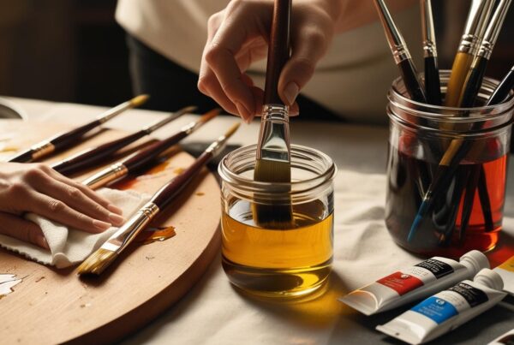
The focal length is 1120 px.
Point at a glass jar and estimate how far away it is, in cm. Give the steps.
Position in the image: (452, 182)
Opposite edges: (442, 254), (447, 71)
Apparent size = √((447 − 442)² + (254 − 71)²) = 183 px
Physical size ≈ 12.5 cm
Depth = focal length × physical size / apparent size = 1120 × 12.5 / 183 = 76.5 cm
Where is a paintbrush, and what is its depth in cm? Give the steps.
Position in the image: (150, 211)
Opposite edges: (80, 274), (237, 125)
Apparent size = √((237 − 80)² + (274 − 125)²) = 216 px
Physical size ≈ 15.2 cm
Depth = focal length × physical size / apparent size = 1120 × 15.2 / 216 = 78.8 cm
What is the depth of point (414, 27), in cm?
103.1
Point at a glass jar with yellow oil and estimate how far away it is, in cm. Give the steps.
Position in the image: (277, 240)
Opposite edges: (277, 295), (292, 145)
Apparent size = √((292 − 277)² + (295 − 145)²) = 151 px
Physical size ≈ 9.8 cm
Depth = focal length × physical size / apparent size = 1120 × 9.8 / 151 = 72.7 cm
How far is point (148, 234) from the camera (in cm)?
79.0
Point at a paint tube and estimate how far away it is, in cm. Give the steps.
Position in the image: (415, 282)
Opposite edges: (348, 305), (487, 258)
Apparent size = √((487 − 348)² + (305 − 258)²) = 147 px
Physical size ≈ 9.5 cm
Depth = focal length × physical size / apparent size = 1120 × 9.5 / 147 = 72.4 cm
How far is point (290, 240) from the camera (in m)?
0.710
